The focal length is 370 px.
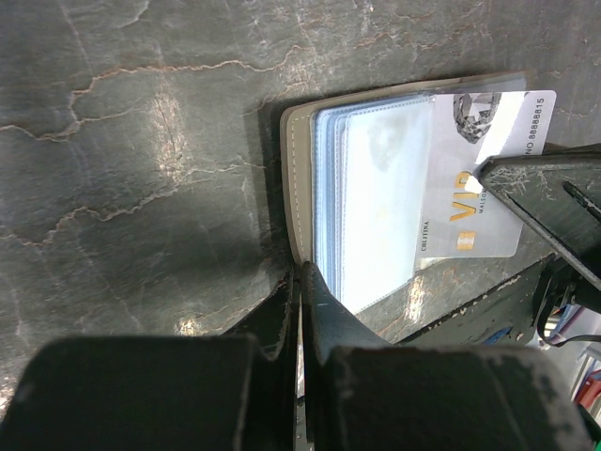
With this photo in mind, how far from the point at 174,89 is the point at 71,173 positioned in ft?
0.118

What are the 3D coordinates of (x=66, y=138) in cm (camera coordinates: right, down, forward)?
(-6.1, -2.3, 9.3)

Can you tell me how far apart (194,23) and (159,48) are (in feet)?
0.041

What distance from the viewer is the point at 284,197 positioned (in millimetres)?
135

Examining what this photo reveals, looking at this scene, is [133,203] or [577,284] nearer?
[133,203]

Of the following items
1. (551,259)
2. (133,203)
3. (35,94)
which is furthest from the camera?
(551,259)

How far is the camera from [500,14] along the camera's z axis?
18.5 centimetres

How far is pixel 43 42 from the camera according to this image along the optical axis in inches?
3.32

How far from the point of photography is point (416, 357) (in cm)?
3.3

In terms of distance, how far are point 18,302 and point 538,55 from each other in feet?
0.920

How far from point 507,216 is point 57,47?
19.3cm

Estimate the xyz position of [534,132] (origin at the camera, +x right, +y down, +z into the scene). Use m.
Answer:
(0.102, -0.042, 0.162)

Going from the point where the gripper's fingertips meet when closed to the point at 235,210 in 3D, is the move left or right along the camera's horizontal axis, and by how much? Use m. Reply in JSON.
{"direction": "left", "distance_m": 0.023}

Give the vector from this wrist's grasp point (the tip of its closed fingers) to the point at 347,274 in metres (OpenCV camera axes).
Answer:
(0.020, 0.001, 0.011)

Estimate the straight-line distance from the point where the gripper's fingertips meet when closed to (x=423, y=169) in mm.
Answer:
73

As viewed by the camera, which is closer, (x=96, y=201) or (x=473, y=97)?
(x=96, y=201)

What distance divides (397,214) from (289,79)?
77 mm

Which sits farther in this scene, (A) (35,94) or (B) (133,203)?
(B) (133,203)

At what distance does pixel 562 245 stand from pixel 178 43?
0.184 metres

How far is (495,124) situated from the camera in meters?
0.160

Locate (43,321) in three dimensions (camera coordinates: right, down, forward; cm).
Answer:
(-7.6, 2.7, 10.5)

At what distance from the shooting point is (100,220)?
105 millimetres

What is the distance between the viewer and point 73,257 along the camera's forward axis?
0.341 feet

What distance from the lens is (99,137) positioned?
3.84 inches

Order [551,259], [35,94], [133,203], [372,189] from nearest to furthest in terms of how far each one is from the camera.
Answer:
1. [35,94]
2. [133,203]
3. [372,189]
4. [551,259]

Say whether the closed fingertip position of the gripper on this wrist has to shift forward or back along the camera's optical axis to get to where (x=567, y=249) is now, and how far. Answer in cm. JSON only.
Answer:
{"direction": "forward", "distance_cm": 2.7}

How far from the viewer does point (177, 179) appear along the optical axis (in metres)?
0.114
